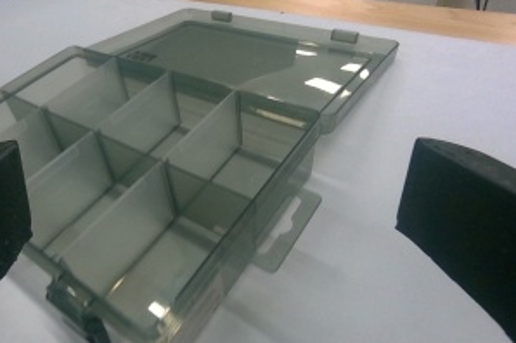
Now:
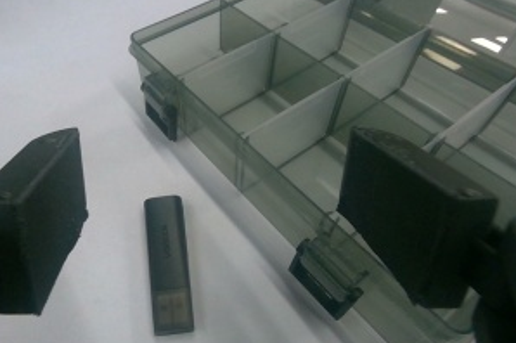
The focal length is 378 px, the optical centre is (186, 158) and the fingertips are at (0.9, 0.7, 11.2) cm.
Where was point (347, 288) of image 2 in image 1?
[82, 322]
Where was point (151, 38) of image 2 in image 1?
out of view
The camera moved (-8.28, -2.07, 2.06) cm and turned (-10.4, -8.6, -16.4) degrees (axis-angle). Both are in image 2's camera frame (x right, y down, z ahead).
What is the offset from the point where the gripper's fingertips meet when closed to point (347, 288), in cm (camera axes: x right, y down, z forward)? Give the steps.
Match in image 1: (82, 322)
Lens distortion: small
With the camera's turn undone = (82, 322) rotated by (10.4, 8.6, 16.4) degrees = (115, 218)
Shift in x = 115 - 347 = -232 px
Pixels from centre = 115 - 186 = -71 px
Depth = (focal length * move right - pixels from centre * move ahead) / shift = (378 * (-8.28) - (-71) * 2.06) / (-232) = (-3129.84 - (-146.26)) / (-232) = -2983.58 / (-232) = 12.9 cm
Right of the camera = (x - centre x) * depth / focal length = (347 - 186) * 12.9 / 378 = 5.5 cm
Down from the camera = (y - centre y) * depth / focal length = (288 - 158) * 12.9 / 378 = 4.4 cm
From the fingertips = (right, down, depth) - fingertips = (5.5, 4.4, 12.9) - (0.9, 0.7, 11.2) = (4.6, 3.7, 1.7) cm
Between the fingers? no
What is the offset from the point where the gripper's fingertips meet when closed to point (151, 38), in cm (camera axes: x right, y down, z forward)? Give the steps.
Match in image 1: out of view, so can't triangulate
Depth ~ 21.2 cm
Right of the camera = (x - centre x) * depth / focal length = (151 - 186) * 21.2 / 378 = -2.0 cm
Down from the camera = (y - centre y) * depth / focal length = (38 - 158) * 21.2 / 378 = -6.7 cm
From the fingertips = (right, down, depth) - fingertips = (-2.0, -6.7, 21.2) - (0.9, 0.7, 11.2) = (-2.9, -7.4, 10.0) cm
Between the fingers? no
